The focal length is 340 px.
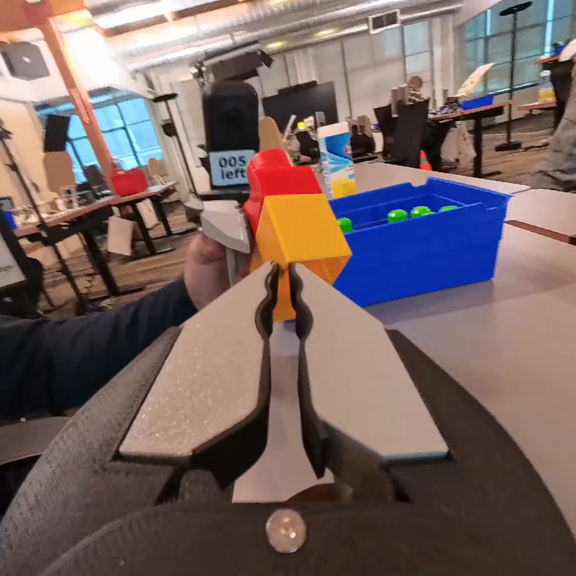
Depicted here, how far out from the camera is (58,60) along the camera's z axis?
4351 mm

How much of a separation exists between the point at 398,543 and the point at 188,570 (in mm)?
29

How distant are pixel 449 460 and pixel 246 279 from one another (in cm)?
7.8

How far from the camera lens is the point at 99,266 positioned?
293.1 centimetres

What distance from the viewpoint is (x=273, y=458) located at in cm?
25.3

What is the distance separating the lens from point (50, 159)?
213.7cm

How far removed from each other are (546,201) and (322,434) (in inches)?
30.45

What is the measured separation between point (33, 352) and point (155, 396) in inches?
16.21

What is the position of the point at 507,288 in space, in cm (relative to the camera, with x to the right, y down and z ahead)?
(25.6, 0.2, 39.9)

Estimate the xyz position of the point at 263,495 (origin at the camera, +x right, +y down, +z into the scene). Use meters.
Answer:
(-0.017, 0.142, 0.227)

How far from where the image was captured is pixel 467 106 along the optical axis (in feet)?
13.694

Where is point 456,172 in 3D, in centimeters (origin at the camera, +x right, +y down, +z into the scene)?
(224.8, -152.9, 460.7)

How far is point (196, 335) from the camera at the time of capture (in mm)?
92

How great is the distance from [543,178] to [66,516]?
1.749 meters

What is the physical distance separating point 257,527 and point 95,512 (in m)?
0.027

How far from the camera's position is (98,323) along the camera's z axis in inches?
15.56

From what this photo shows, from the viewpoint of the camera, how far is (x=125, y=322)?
1.262 ft

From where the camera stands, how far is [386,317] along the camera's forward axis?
1.304ft
